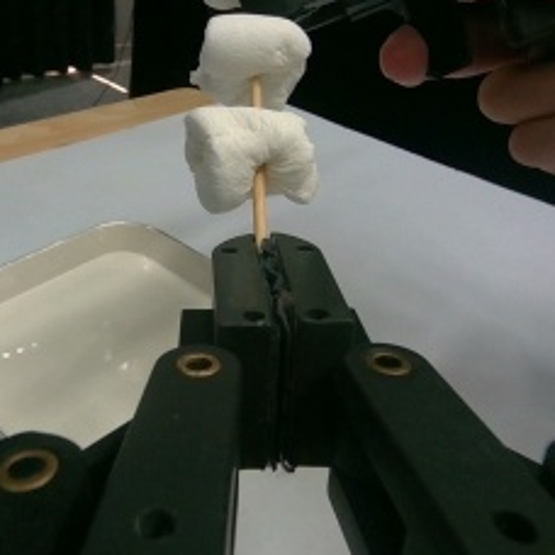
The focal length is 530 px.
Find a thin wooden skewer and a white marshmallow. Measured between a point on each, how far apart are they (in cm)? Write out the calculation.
Thin wooden skewer: pixel (256, 81), depth ≈ 11.6 cm
White marshmallow: pixel (256, 45), depth ≈ 10.8 cm
Difference across the image ≈ 0.5 cm
Depth difference = 11.6 - 10.8 = 0.8 cm
Total distance = √(difference across the image² + depth difference²) = √(0.5² + 0.8²) = 0.9 cm
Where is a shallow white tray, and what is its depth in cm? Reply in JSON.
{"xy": [45, 337], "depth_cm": 26.4}
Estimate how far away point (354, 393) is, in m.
0.068
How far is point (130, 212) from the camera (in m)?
0.374
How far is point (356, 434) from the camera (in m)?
0.066
